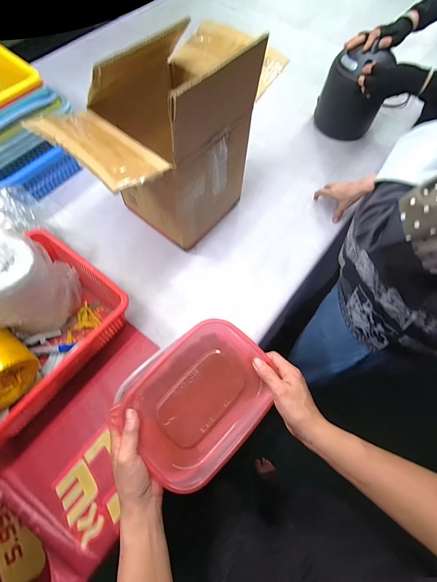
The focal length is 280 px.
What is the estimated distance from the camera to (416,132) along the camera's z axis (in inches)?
12.63

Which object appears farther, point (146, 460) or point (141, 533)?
point (146, 460)

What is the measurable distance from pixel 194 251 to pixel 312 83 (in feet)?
3.05

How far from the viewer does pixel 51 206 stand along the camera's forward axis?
745 millimetres

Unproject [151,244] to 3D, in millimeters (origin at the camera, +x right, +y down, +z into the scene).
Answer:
(-172, -119, 707)

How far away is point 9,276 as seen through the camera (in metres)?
0.46

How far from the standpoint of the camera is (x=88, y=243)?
0.70 m

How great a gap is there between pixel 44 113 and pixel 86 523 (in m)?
0.89

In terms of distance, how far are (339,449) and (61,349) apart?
1.767 feet

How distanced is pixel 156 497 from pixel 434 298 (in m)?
0.48

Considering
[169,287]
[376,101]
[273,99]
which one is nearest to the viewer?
[169,287]

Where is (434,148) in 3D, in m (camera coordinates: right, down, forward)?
(0.235, -0.155, 0.299)

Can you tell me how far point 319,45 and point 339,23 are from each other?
0.509 feet

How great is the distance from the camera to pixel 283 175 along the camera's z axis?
0.81 meters

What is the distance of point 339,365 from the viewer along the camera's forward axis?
0.69 metres

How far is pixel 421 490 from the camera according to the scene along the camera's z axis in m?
0.28

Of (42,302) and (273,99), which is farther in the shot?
(273,99)

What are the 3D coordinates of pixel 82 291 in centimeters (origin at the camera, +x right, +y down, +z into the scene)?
(-30.6, 0.0, 61.9)

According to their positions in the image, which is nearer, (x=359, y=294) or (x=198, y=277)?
(x=359, y=294)

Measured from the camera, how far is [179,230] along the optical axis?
0.61m

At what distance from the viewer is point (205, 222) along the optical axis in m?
0.66

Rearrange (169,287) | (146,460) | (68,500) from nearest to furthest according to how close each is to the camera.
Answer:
(146,460) < (68,500) < (169,287)

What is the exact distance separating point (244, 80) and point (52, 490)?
2.532 feet
